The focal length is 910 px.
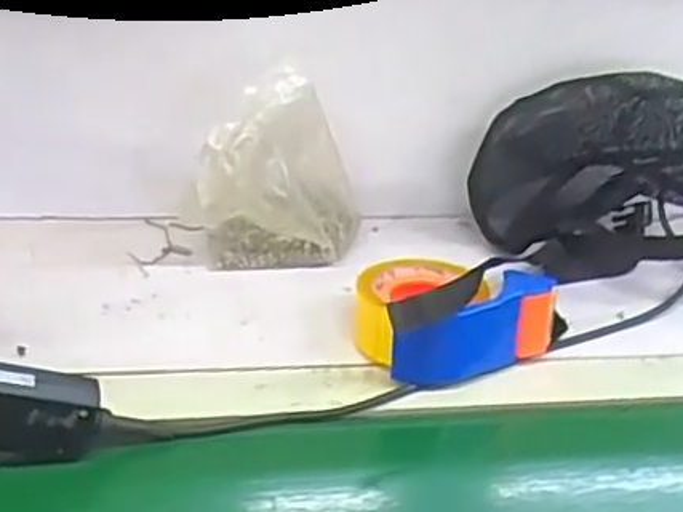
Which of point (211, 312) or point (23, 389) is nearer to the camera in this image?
point (23, 389)

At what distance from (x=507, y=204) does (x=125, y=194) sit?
1.195 ft

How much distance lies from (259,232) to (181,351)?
15.6cm

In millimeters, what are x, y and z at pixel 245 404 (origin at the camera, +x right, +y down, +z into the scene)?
(-69, 107, 661)

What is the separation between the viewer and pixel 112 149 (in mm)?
811

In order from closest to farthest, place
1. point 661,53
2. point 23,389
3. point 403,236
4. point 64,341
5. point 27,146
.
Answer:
1. point 23,389
2. point 64,341
3. point 27,146
4. point 403,236
5. point 661,53

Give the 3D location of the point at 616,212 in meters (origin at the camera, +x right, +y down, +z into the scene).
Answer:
(0.286, -0.046, 0.948)

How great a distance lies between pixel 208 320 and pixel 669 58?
1.010 metres

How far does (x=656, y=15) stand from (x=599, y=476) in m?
0.989

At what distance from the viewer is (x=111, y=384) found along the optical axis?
61.6 cm

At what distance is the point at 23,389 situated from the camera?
576mm

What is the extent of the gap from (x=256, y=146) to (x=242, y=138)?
0.014m

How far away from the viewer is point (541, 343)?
73.2 centimetres

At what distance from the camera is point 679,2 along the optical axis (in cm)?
140.3

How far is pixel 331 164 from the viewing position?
82.4cm

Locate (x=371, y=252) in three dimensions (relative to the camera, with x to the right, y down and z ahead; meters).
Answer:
(0.029, -0.004, 0.860)

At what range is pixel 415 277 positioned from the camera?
0.762m

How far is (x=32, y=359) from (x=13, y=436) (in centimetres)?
11.3

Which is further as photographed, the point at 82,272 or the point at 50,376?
the point at 82,272

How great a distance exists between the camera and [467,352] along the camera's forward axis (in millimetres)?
690

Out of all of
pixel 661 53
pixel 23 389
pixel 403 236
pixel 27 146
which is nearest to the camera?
pixel 23 389

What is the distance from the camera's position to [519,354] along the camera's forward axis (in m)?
0.723
